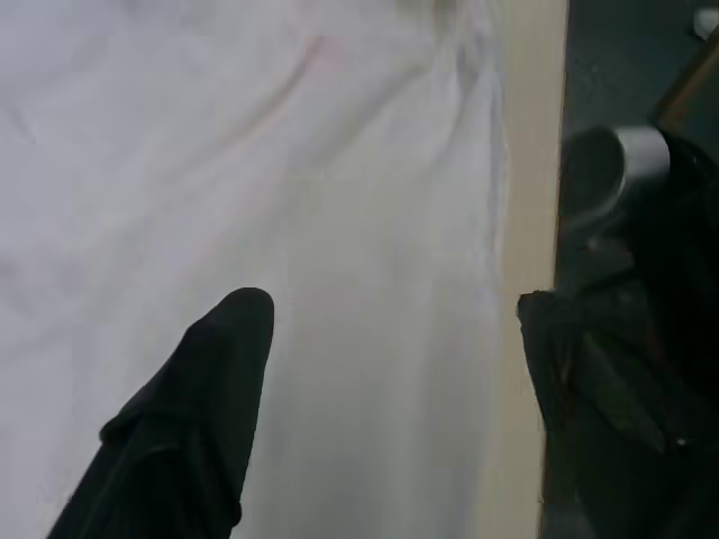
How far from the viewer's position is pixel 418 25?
0.852ft

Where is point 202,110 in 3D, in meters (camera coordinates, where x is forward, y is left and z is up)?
(0.235, 0.083, 0.087)

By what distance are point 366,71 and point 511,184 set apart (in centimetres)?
10.3

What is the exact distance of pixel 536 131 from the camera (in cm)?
22.9

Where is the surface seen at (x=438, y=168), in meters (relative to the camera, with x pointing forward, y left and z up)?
(0.219, -0.040, 0.051)

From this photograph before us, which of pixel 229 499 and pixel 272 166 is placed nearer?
pixel 229 499

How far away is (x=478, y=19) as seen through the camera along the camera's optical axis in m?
0.26

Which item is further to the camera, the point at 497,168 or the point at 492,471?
the point at 497,168

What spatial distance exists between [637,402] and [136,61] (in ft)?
0.95

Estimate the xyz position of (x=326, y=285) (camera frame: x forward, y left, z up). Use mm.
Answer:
(195, 14, -6)

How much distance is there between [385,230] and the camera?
0.675 ft

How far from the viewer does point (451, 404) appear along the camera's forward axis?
172mm

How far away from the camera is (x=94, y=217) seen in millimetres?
213

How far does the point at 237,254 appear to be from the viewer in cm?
20.3

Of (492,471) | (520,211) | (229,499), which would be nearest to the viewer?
(229,499)

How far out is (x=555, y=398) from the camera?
0.255 ft

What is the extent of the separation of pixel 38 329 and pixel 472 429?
0.19m

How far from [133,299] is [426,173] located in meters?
0.15

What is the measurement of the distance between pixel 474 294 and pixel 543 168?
8.0cm

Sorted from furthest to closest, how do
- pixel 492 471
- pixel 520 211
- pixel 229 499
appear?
pixel 520 211
pixel 492 471
pixel 229 499

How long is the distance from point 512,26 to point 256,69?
153mm

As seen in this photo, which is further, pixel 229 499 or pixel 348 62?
pixel 348 62

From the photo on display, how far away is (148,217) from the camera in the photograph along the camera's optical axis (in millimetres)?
211
